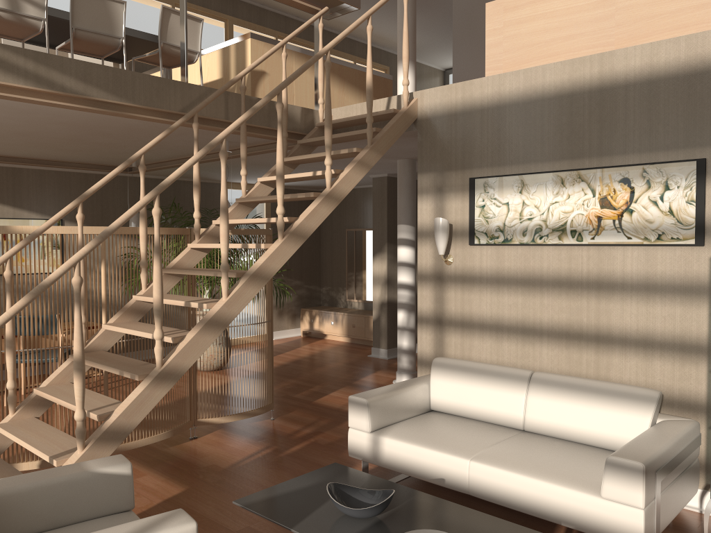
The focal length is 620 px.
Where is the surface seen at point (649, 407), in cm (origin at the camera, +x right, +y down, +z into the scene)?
(155, 75, 325)

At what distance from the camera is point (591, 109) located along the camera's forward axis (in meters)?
3.86

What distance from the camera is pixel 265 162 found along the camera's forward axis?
22.2ft

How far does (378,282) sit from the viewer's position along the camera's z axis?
8.09 meters

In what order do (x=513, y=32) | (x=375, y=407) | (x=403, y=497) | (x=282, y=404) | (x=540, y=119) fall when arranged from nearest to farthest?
1. (x=403, y=497)
2. (x=375, y=407)
3. (x=540, y=119)
4. (x=513, y=32)
5. (x=282, y=404)

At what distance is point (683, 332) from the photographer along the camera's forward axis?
11.6 ft

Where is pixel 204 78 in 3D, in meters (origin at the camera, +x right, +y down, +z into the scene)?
(-1.65, -2.05, 6.71)

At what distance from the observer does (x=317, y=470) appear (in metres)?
3.32

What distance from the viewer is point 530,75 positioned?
4.14 m

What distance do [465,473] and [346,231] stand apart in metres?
6.89

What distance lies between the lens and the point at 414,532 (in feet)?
8.49

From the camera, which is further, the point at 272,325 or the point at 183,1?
the point at 272,325

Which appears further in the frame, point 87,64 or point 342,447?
point 342,447

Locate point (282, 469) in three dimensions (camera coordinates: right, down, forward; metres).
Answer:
(-0.49, 1.37, 4.15)

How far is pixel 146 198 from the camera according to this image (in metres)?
3.16

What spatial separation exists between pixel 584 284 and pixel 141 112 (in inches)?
126

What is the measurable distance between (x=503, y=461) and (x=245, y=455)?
2.01 meters

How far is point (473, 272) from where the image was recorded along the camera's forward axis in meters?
4.49

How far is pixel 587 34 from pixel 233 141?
319cm

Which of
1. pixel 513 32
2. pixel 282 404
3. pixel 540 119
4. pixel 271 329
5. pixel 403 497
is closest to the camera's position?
pixel 403 497

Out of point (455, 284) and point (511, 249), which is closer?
point (511, 249)

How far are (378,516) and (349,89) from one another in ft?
18.0

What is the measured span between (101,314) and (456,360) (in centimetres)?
518
